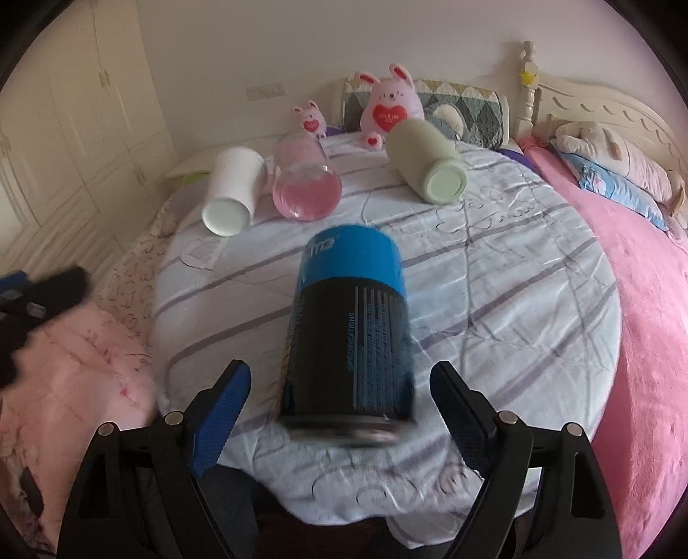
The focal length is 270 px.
> Suppose the white paper cup leans over sideways onto the pink plush rabbit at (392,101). Which side of the white paper cup should be propped, left or right, camera's view?
right
> If you packed items into a bag while scanning the picture left to right, would the white paper cup go in after the pink plush rabbit?
no
